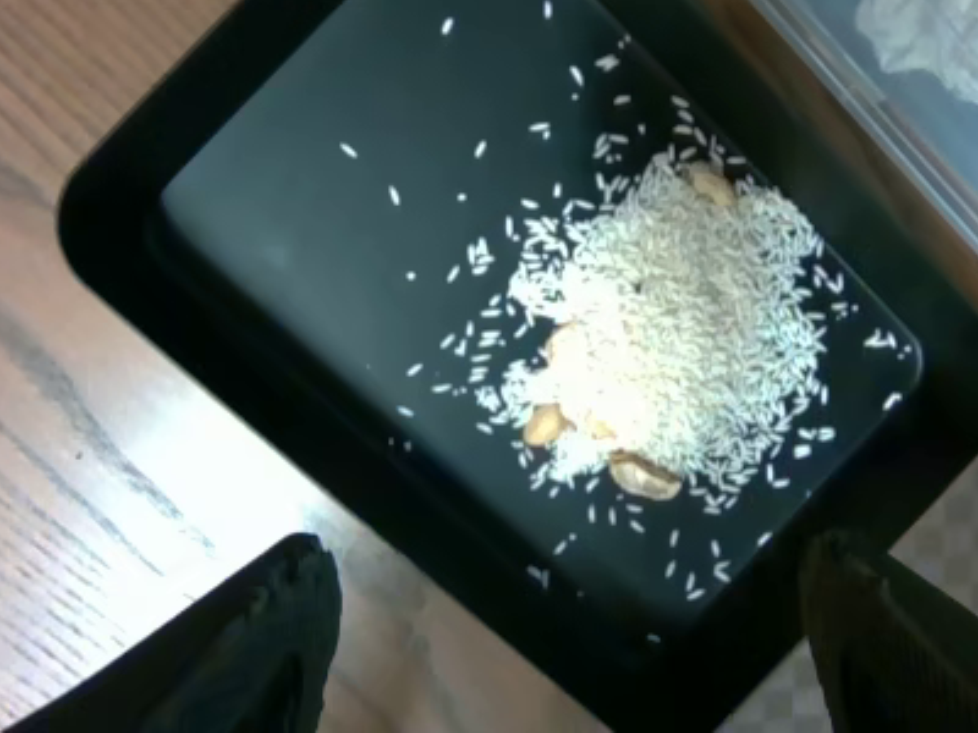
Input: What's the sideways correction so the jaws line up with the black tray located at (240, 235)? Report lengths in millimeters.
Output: 110 millimeters to the left
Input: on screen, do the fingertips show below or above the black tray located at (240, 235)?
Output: Below
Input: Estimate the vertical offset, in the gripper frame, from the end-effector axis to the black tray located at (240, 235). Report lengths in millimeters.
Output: 29 millimeters down
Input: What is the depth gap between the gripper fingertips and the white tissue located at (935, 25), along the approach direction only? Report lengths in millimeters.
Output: Roughly 182 millimeters
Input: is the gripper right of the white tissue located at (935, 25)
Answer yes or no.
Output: No
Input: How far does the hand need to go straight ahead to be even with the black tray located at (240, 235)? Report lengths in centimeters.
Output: Roughly 18.1 centimeters
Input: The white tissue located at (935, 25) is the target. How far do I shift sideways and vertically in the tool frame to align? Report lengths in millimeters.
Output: 114 millimeters to the right, 40 millimeters up
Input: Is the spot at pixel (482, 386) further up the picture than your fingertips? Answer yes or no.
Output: Yes
